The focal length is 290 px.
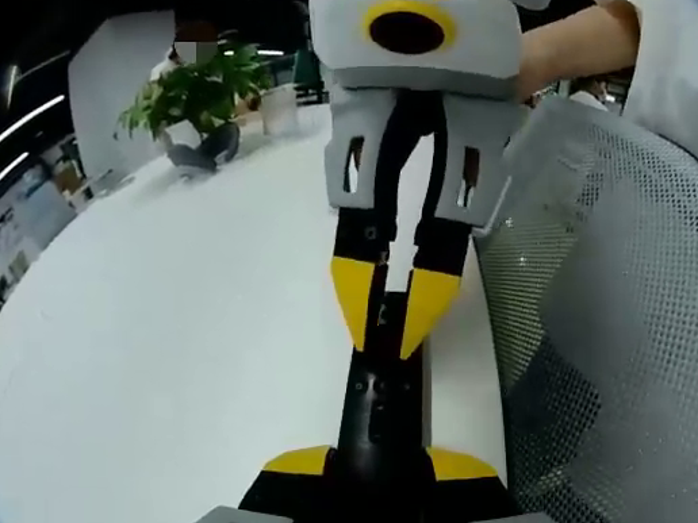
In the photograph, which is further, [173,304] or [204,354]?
[173,304]

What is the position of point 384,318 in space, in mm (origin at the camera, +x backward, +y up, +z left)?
(-164, -33, -21)

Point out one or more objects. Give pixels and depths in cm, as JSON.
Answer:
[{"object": "white table", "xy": [164, 364], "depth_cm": 17.0}, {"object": "long black remote control", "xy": [383, 425], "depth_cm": 11.0}, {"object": "potted plant", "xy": [200, 93], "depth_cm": 48.2}]

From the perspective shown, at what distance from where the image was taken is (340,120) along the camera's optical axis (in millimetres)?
129

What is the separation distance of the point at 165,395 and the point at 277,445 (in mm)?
92

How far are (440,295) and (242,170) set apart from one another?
0.48m

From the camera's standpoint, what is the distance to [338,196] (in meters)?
0.14

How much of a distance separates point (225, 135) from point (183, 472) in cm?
62.1

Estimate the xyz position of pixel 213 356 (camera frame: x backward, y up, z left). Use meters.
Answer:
(-0.174, -0.061, 0.096)

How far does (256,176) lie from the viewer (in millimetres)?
452

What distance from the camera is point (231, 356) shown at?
0.17 meters

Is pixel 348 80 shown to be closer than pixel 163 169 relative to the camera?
Yes

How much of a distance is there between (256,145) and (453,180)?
2.212 feet

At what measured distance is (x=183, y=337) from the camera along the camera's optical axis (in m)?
0.19

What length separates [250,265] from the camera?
0.820ft

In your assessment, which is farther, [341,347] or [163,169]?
[163,169]

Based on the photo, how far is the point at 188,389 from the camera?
0.15m

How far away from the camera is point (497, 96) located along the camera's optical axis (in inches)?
3.88
